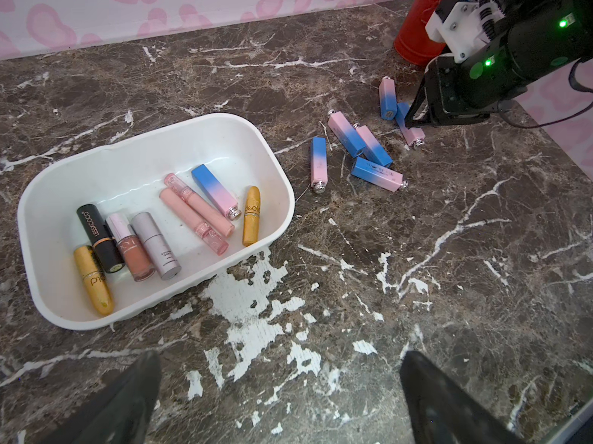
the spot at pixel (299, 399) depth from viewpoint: 26.0cm
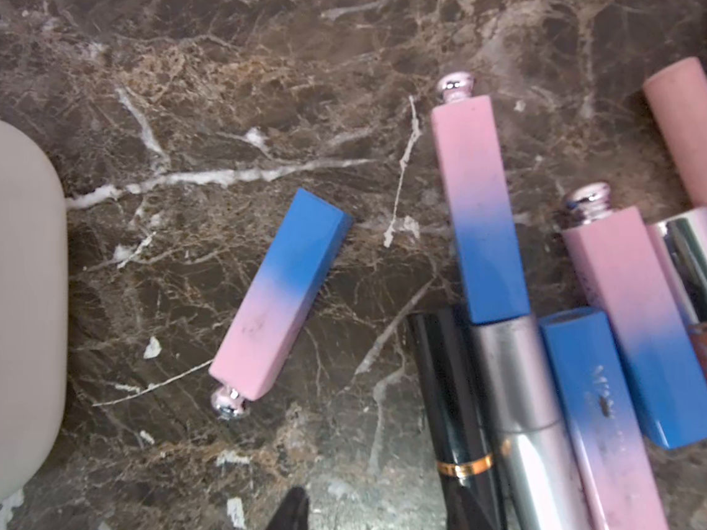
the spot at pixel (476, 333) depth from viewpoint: 13.7cm
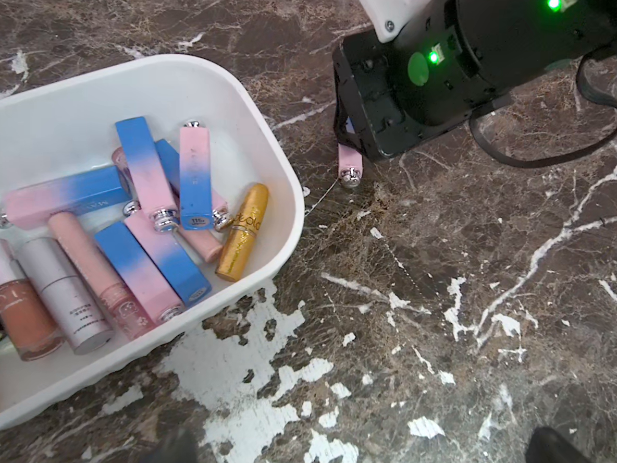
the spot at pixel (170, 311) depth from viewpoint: 25.0cm
